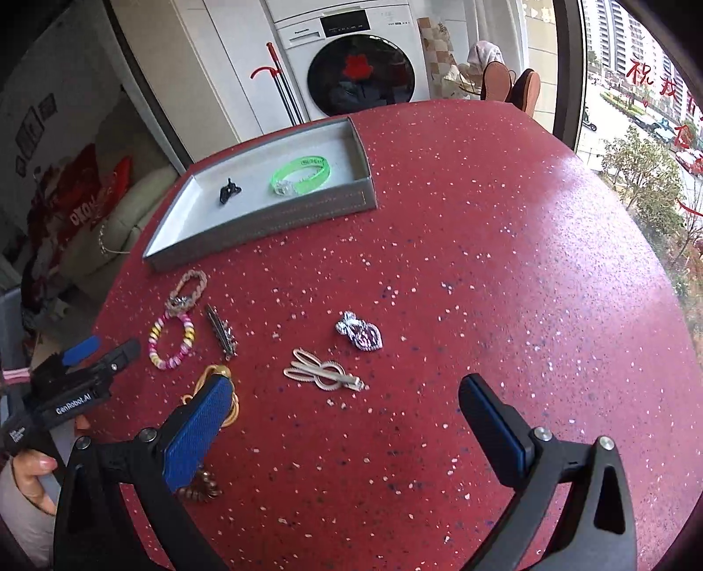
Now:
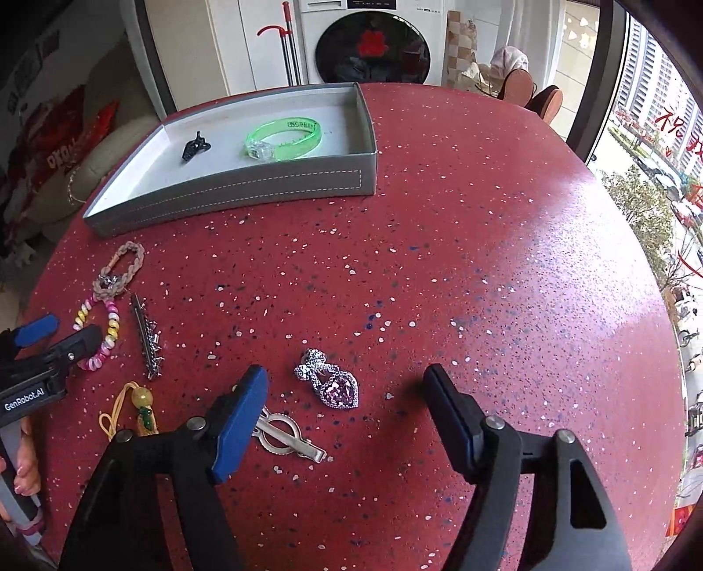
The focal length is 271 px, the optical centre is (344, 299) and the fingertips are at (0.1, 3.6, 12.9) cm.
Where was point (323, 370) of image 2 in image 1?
[355, 325]
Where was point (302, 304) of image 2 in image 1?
[335, 290]
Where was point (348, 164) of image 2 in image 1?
[354, 188]
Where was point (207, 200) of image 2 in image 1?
[251, 231]
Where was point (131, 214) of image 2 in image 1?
[187, 250]
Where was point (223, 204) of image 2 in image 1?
[264, 232]
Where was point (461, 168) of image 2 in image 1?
[443, 173]
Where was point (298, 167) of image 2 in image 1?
[316, 197]
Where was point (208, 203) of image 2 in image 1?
[252, 233]
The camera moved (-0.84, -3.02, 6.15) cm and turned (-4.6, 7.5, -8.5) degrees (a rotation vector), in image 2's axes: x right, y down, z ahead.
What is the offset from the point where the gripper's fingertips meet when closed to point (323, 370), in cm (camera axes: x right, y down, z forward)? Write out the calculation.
Match in image 1: (355, 325)
Lens distortion: small
Corrected for the turn = (355, 325) rotated by (4.6, -7.5, 8.5) degrees = (317, 302)
Parallax in y = 302 - 370 = -68 px
Pixels from centre = 302 - 299 = 3 px
Depth = (focal length * move down - pixels from centre * move ahead) / parallax = (271 * (-3.02) - 3 * 6.15) / (-68) = (-818.42 - 18.45) / (-68) = -836.87 / (-68) = 12.3 cm
Right of the camera = (x - centre x) * depth / focal length = (323 - 344) * 12.3 / 271 = -1.0 cm
Down from the camera = (y - centre y) * depth / focal length = (370 - 299) * 12.3 / 271 = 3.2 cm
From the fingertips = (right, down, depth) - fingertips = (-1.0, 3.2, 12.3) - (0.1, 3.6, 12.9) = (-1.1, -0.4, -0.6) cm
Between the fingers? yes
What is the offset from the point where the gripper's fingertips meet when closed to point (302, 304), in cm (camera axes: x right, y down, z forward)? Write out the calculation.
Match in image 1: (335, 290)
Lens distortion: small
Corrected for the turn = (335, 290) rotated by (4.6, -7.5, 8.5) degrees = (302, 264)
Parallax in y = 264 - 304 = -40 px
Pixels from centre = 264 - 299 = -35 px
Depth = (focal length * move down - pixels from centre * move ahead) / parallax = (271 * (-3.02) - (-35) * 6.15) / (-40) = (-818.42 - (-215.25)) / (-40) = -603.17 / (-40) = 15.1 cm
Right of the camera = (x - centre x) * depth / focal length = (302 - 344) * 15.1 / 271 = -2.3 cm
Down from the camera = (y - centre y) * depth / focal length = (304 - 299) * 15.1 / 271 = 0.3 cm
From the fingertips = (right, down, depth) - fingertips = (-2.3, 0.3, 15.1) - (0.1, 3.6, 12.9) = (-2.4, -3.3, 2.2) cm
Between the fingers? no
